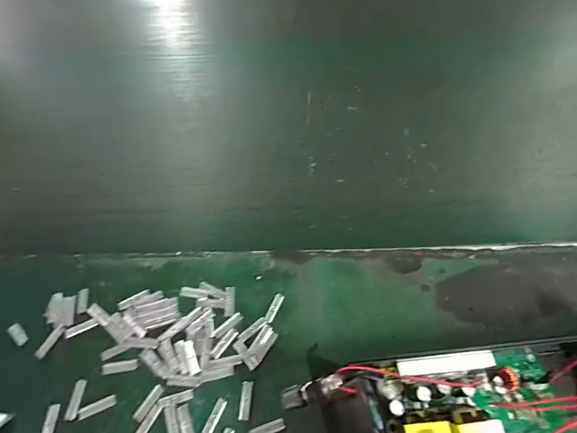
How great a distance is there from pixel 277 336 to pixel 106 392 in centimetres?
16.4

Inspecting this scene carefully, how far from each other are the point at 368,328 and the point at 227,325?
5.55 inches

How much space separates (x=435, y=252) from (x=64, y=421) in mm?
399

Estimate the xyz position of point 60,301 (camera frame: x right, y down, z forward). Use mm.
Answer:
(-235, 88, 353)

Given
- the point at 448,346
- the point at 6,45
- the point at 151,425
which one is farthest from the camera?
the point at 6,45

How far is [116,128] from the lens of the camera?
1202mm

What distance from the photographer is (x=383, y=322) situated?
1.129ft

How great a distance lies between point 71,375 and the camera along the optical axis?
1.076ft

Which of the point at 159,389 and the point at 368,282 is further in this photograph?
the point at 368,282

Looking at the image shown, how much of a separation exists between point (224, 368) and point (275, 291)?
0.287 ft

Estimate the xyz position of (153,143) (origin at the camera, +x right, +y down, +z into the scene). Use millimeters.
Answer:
(-490, -264, 1244)

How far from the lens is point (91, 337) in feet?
1.110

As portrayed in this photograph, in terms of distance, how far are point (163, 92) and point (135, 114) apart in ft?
0.431

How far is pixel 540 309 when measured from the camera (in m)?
0.352

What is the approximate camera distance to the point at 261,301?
0.355m

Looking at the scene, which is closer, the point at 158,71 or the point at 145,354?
the point at 145,354

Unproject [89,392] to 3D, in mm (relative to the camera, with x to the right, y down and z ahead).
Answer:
(-182, 162, 315)

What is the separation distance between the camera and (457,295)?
363 millimetres

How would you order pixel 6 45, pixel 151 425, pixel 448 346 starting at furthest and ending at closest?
pixel 6 45, pixel 448 346, pixel 151 425

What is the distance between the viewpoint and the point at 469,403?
30.0 cm

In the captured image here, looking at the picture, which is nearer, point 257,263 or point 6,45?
point 257,263

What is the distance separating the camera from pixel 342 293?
358mm

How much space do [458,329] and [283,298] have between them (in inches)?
7.09
